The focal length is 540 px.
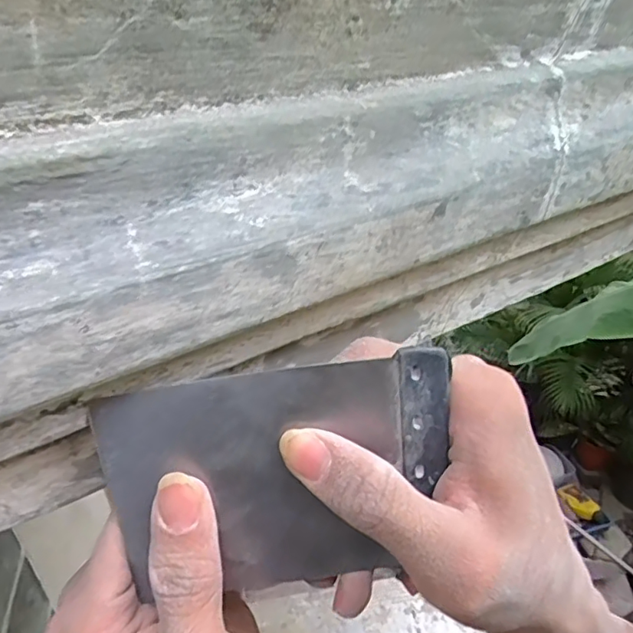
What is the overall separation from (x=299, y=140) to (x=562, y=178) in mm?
126

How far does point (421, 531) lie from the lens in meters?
0.146

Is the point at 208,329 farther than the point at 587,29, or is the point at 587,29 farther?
the point at 587,29

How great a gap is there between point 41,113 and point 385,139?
0.325 feet

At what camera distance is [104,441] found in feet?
0.519

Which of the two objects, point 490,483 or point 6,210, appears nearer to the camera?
point 6,210

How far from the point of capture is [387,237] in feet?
0.583

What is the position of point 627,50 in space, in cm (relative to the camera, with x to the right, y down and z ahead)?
(13.7, -11.8, 23.8)

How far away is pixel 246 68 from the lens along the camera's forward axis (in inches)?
5.81

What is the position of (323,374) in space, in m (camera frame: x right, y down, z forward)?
(0.002, 0.017, 0.161)

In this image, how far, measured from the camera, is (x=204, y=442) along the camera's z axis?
165 mm

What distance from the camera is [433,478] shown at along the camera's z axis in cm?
17.3

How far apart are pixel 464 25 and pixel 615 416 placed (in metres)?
2.799

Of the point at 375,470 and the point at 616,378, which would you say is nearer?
the point at 375,470

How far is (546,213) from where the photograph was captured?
0.751 ft

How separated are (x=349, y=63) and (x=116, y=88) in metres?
0.071

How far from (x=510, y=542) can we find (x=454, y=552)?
0.071 feet

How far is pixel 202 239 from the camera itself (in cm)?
14.4

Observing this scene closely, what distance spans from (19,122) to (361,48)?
99 mm

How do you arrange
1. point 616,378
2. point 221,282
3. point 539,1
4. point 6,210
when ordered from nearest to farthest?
1. point 6,210
2. point 221,282
3. point 539,1
4. point 616,378

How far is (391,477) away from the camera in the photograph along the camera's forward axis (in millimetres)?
153

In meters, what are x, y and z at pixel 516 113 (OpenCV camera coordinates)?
(0.076, -0.077, 0.204)

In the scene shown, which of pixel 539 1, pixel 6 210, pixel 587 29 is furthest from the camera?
pixel 587 29
